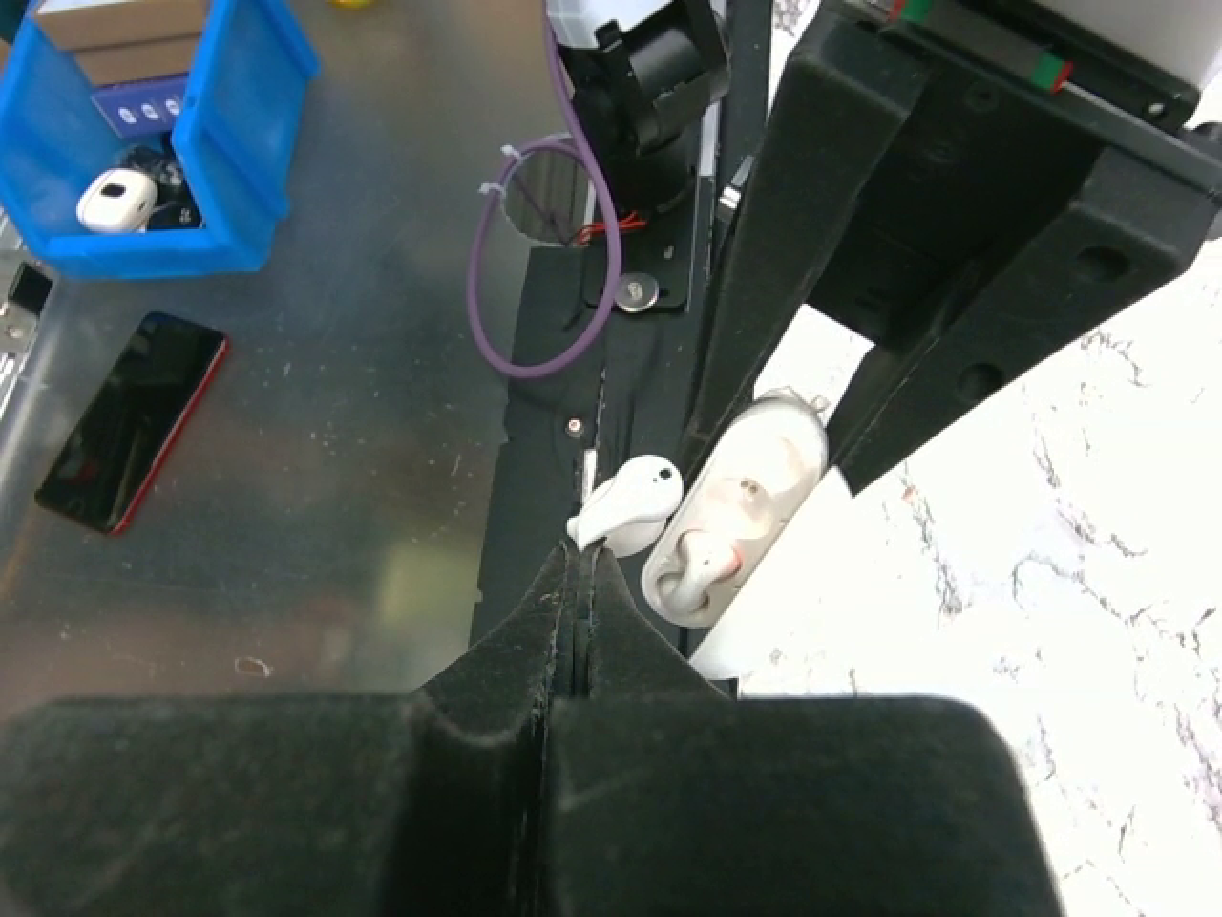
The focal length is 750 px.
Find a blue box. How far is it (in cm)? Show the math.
Location: (138, 109)
Opposite edges: (140, 83), (148, 134)
Apparent size = √((148 - 140)² + (134 - 83)²) = 52 px
Actual size ≈ 3.7 cm
Depth = focal length · actual size / apparent size = 750 · 3.7 / 52 = 53.4 cm
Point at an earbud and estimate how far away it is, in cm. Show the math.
Location: (631, 511)
Opposite edges: (603, 537), (674, 466)
Apparent size = √((674 - 603)² + (537 - 466)²) = 100 px
Actual size ≈ 1.9 cm
Depth = focal length · actual size / apparent size = 750 · 1.9 / 100 = 14.2 cm
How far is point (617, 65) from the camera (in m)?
0.384
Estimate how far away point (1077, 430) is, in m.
0.430
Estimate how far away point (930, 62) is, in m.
0.118
